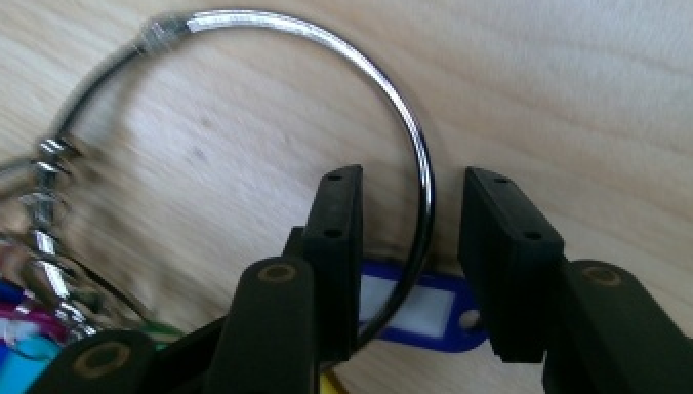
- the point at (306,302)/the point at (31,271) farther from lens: The point at (31,271)
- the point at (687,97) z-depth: 3.7 inches
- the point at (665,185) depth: 3.9 inches
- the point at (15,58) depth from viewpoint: 4.3 inches
